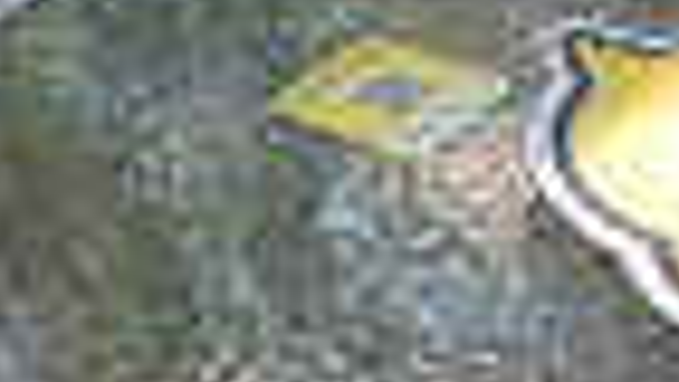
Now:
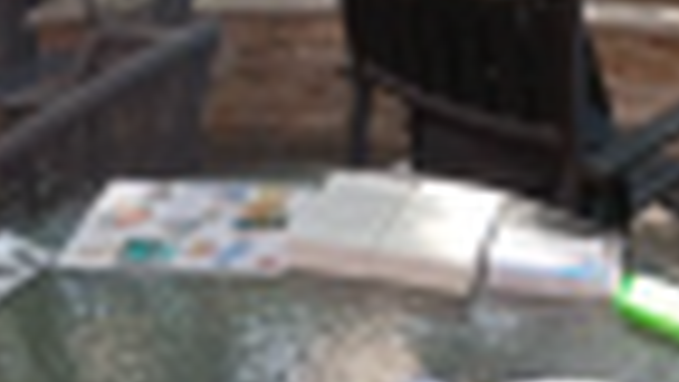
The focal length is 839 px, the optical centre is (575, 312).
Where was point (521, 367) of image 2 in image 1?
out of view
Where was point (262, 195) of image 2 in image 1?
out of view
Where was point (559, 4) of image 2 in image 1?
out of view
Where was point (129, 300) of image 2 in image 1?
out of view
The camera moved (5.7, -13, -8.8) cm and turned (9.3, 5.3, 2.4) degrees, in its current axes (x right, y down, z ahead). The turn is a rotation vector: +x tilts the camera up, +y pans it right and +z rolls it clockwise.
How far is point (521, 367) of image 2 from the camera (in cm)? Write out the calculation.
Same point in image 1: out of view, so can't triangulate
Estimated depth ≈ 57.4 cm
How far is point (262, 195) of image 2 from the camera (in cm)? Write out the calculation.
Same point in image 1: out of view, so can't triangulate
Estimated depth ≈ 72.6 cm
